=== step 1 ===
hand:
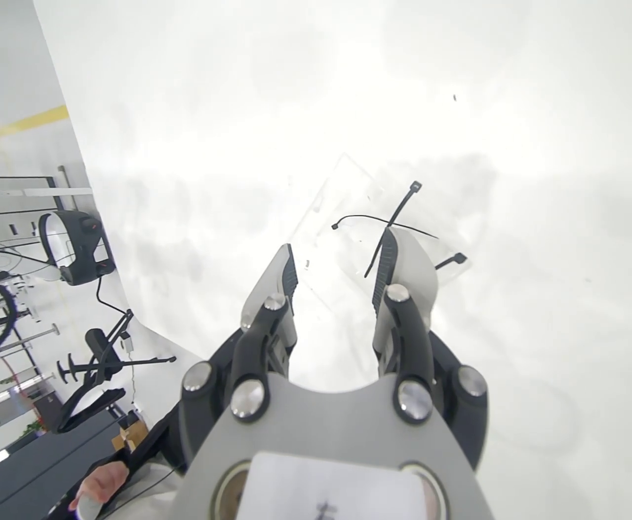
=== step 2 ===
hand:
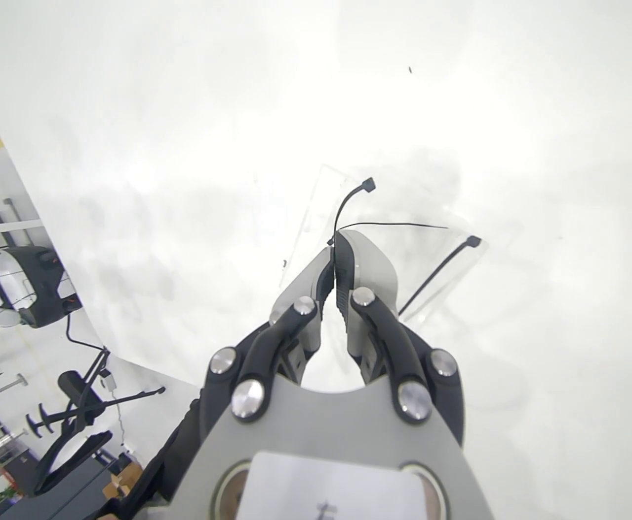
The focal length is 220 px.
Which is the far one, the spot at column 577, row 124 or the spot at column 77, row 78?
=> The more distant is the spot at column 77, row 78.
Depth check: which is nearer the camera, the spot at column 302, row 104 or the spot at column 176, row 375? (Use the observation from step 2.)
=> Should be the spot at column 302, row 104.
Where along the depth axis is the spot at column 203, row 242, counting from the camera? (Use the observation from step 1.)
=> 28.6 cm or so.
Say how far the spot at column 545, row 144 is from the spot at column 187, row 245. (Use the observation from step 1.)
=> It's about 37.4 cm.
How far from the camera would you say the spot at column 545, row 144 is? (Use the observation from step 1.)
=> That's 11.9 cm.
